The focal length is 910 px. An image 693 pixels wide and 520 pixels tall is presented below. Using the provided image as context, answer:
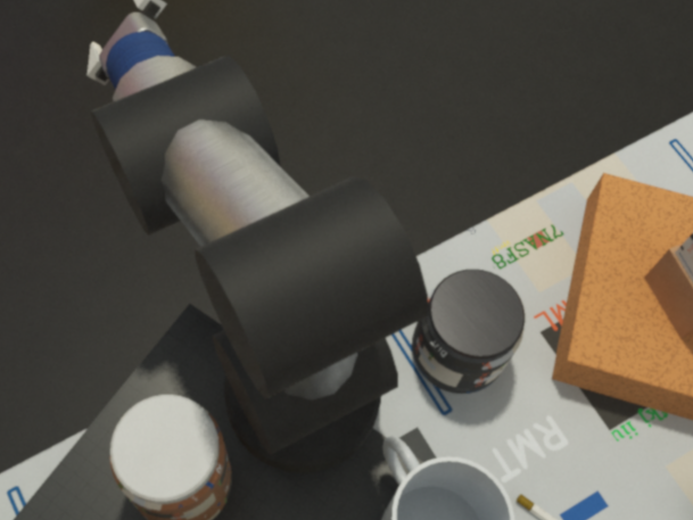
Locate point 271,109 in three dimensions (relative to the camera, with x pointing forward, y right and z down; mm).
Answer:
(1981, -164, -327)

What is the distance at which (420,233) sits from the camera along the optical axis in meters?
1.88

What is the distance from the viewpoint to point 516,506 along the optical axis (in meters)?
0.79

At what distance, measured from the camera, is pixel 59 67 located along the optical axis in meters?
2.00

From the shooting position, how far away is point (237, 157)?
2.038 ft

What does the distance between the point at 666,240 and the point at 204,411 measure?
1.470 ft

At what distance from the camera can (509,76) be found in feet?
6.74

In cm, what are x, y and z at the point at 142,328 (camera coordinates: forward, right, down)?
(175.6, -39.4, 13.2)

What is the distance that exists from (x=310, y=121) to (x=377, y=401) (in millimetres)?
1271

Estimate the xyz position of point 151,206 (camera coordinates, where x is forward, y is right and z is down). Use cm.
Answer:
(66.0, -14.2, -3.9)

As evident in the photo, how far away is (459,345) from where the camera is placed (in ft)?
2.43

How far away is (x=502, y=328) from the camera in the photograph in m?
0.75

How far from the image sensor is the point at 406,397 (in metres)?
0.82

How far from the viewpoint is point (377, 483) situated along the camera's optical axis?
78.6 centimetres
